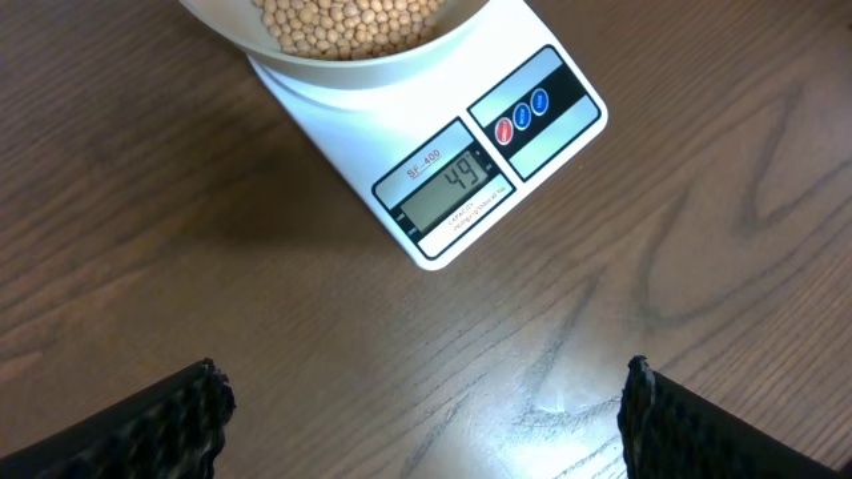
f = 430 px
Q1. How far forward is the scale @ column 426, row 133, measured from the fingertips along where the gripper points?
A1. roughly 0.181 meters

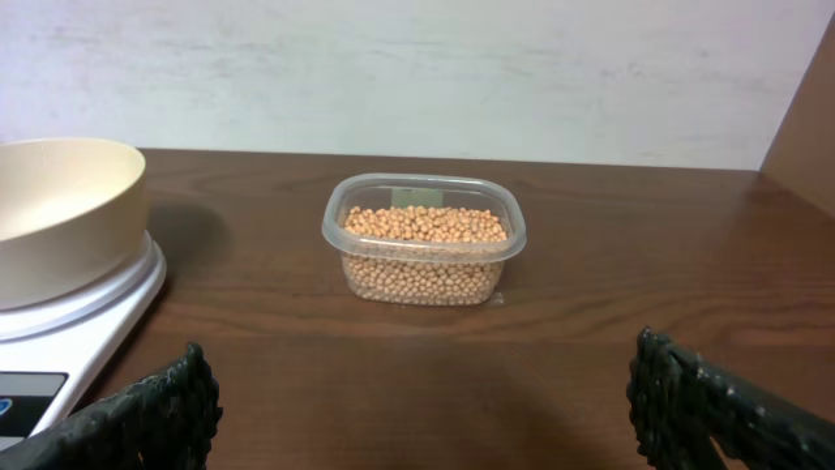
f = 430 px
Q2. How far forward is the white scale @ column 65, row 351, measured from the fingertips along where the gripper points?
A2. roughly 0.139 meters

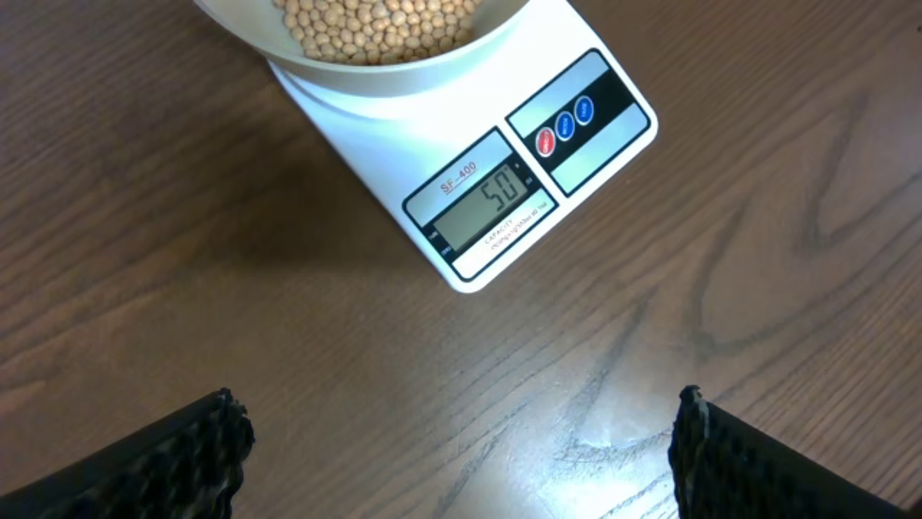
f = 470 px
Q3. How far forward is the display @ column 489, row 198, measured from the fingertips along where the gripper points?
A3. roughly 0.170 meters

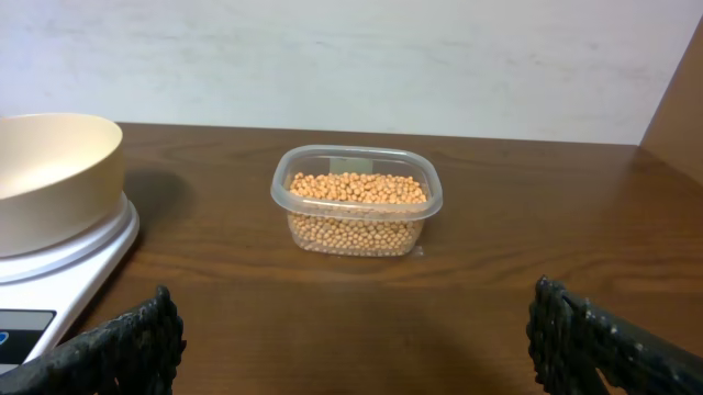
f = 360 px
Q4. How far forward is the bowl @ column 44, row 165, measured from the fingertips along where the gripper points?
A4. roughly 0.256 meters

